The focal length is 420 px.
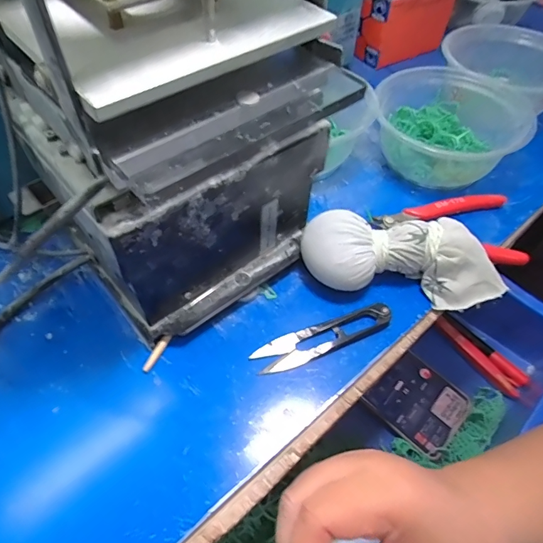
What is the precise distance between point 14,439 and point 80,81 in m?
0.213

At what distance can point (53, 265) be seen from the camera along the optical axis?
33.5cm

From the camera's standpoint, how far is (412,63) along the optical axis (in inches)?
19.93

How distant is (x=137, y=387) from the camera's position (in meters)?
0.275

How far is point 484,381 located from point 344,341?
0.221 meters

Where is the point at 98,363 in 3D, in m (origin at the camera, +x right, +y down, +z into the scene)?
(-0.118, 0.063, 0.285)

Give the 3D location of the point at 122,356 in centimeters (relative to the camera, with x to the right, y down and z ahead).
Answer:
(-10.3, 5.8, 28.8)

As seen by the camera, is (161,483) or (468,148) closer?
(161,483)

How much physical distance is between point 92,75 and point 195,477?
0.214 m

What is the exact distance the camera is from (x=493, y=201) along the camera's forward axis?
1.228ft

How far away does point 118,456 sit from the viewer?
24.8cm

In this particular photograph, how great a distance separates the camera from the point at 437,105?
406 millimetres

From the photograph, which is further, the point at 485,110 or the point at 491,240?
the point at 485,110

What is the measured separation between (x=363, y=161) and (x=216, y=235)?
0.217 m

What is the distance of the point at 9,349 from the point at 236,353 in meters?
0.158

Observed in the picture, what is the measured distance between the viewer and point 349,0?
0.443 meters

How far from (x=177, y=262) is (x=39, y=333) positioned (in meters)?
0.124

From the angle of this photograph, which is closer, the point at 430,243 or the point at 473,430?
the point at 430,243

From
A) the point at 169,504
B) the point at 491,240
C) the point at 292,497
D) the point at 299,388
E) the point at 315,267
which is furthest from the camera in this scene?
the point at 491,240

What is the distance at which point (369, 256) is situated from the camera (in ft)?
0.986

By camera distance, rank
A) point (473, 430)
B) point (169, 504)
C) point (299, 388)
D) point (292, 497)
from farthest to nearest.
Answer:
point (473, 430)
point (299, 388)
point (169, 504)
point (292, 497)

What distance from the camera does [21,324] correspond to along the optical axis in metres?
0.300

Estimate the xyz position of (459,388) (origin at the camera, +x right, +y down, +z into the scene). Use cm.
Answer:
(18.7, 11.7, 42.2)
